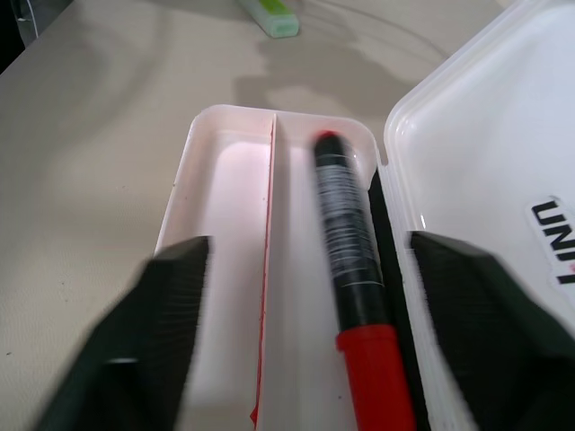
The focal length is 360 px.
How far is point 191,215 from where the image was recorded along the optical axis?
0.156 meters

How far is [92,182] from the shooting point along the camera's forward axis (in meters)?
0.163

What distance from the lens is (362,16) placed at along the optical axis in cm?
28.3

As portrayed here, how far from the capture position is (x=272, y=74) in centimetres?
22.8

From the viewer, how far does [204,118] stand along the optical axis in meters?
0.179

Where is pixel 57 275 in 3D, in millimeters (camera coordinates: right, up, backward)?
(-88, -23, -136)

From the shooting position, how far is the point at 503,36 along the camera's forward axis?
0.425 feet

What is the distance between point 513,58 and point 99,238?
0.173 meters

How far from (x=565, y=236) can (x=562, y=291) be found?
1.5 centimetres

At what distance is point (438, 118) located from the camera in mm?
149

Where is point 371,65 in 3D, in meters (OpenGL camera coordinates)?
(0.061, 0.102, -0.241)

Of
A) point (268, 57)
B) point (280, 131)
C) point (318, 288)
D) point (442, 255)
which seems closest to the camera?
point (442, 255)

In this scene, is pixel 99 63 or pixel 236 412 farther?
pixel 99 63

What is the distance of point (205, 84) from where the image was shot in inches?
8.50

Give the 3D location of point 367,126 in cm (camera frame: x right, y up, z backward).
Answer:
(4.9, 5.1, -20.4)

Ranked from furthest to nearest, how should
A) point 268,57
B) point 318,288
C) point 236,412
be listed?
point 268,57
point 318,288
point 236,412

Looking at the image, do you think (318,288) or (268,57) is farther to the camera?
(268,57)

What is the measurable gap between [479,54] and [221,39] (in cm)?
17.5

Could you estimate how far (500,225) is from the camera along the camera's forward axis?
0.362 feet

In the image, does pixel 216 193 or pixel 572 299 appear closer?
pixel 572 299

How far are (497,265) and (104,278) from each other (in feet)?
0.433

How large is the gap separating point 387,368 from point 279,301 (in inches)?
1.78

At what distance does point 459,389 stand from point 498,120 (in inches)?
3.66
